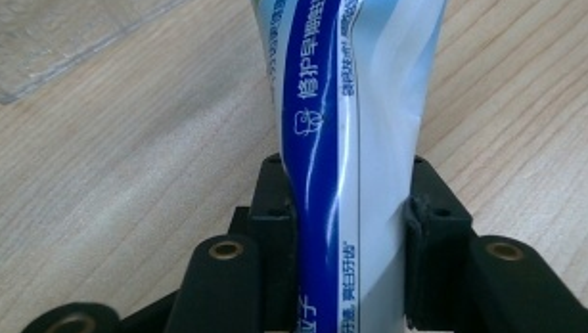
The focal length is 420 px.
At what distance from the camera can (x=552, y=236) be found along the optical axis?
133mm

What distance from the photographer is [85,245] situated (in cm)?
13.0

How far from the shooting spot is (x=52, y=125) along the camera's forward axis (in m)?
0.137

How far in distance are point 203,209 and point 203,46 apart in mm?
56

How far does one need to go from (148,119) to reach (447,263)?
10.3 cm

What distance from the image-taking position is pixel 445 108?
141mm

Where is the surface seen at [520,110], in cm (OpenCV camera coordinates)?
(7.8, -1.9, 14.1)

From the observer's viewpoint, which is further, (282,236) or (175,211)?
(175,211)

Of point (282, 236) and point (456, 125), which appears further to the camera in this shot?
point (456, 125)

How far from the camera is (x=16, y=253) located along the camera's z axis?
0.424 ft

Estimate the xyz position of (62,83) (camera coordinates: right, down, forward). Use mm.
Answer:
(-78, -28, 140)

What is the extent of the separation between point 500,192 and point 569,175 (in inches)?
0.99

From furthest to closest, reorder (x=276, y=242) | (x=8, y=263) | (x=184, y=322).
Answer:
1. (x=8, y=263)
2. (x=276, y=242)
3. (x=184, y=322)

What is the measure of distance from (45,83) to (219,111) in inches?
2.33

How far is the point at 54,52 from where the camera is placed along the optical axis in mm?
130

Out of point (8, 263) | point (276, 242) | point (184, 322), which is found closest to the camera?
point (184, 322)

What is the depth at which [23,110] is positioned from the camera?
13.8 centimetres

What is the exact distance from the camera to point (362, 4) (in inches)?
2.85

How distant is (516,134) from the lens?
139mm

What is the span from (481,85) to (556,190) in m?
0.043

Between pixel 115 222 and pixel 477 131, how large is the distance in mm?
122

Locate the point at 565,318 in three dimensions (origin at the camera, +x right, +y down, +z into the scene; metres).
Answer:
(0.036, 0.020, 0.055)
